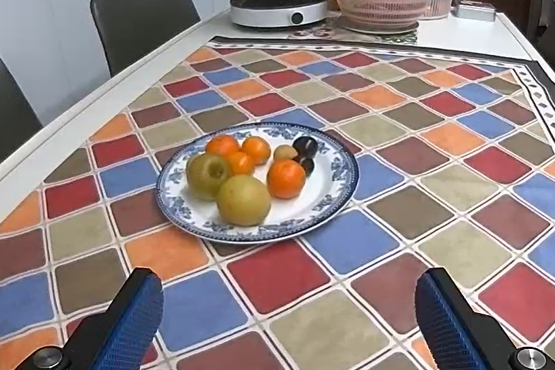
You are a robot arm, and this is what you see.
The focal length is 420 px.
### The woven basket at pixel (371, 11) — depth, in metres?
Estimated at 0.864 metres.

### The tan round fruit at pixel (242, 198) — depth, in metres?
Estimated at 0.376 metres.

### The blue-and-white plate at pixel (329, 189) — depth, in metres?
Estimated at 0.434 metres.

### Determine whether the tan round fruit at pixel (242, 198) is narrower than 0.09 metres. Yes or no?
Yes

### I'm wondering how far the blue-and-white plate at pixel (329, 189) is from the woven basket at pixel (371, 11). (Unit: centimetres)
Looks like 57.3 centimetres.

